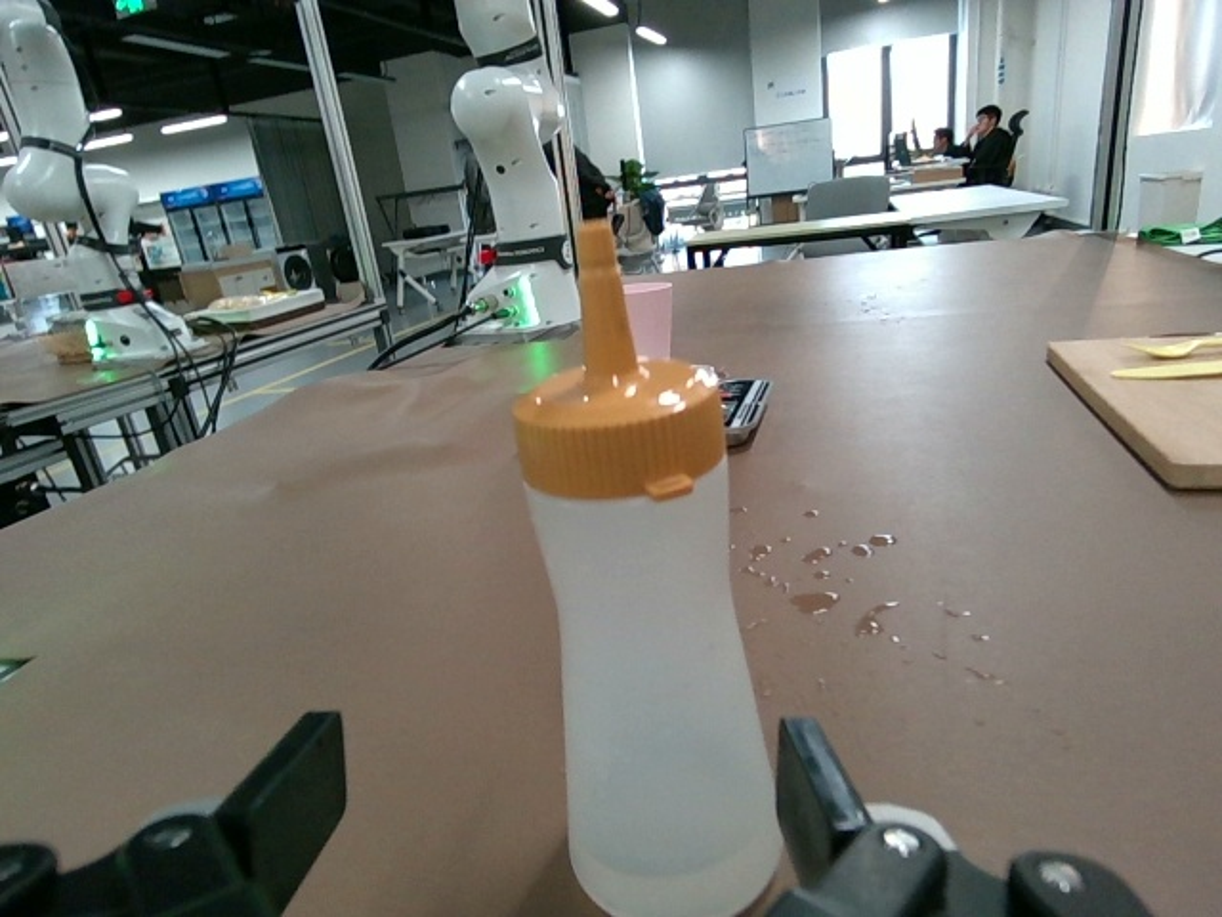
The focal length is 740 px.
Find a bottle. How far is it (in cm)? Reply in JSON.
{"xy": [621, 438], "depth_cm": 16.7}
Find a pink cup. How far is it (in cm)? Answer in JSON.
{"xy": [652, 300], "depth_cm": 63.4}
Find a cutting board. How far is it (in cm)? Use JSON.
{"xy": [1169, 419], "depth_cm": 49.6}
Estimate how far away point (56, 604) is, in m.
0.478
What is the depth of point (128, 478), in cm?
72.4
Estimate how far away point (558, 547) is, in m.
0.188
